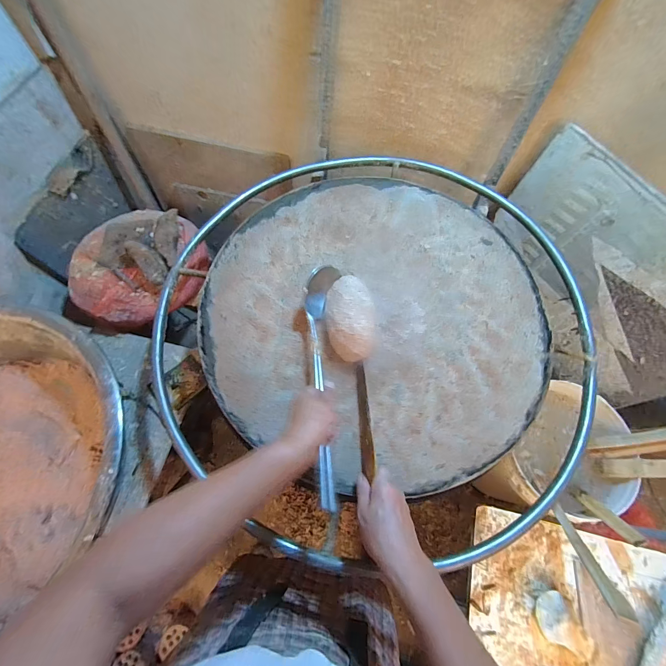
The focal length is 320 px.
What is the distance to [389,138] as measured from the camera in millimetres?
832

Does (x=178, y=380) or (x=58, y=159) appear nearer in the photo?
(x=178, y=380)

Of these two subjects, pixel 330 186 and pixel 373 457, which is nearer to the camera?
pixel 373 457

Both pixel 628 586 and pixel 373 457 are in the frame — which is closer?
pixel 373 457

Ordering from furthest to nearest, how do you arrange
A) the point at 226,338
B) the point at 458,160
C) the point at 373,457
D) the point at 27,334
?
the point at 458,160
the point at 27,334
the point at 226,338
the point at 373,457

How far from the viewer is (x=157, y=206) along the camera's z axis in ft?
3.73

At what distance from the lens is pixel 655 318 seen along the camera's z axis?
0.69 metres

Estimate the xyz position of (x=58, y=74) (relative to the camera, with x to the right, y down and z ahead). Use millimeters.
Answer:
(-698, -657, 802)

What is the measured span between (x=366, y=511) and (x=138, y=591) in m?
0.25

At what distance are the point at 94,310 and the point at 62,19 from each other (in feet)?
2.20

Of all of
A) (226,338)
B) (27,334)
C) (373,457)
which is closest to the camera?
(373,457)

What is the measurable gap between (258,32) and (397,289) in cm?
63.8

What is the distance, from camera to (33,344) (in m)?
0.67

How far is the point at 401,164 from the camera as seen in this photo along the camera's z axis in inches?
30.43

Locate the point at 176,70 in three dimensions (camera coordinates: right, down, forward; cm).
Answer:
(-40.0, -67.4, 80.9)

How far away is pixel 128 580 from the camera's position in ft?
0.82

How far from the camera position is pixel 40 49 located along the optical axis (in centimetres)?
75.8

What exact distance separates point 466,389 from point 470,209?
0.41 metres

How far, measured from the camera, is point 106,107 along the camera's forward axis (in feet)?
2.89

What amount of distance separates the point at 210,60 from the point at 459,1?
56.5 centimetres

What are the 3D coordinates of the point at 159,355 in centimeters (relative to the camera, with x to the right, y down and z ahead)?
(-31.8, 4.1, 57.8)

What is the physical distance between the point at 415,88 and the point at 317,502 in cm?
133.4

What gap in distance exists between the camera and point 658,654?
0.53m
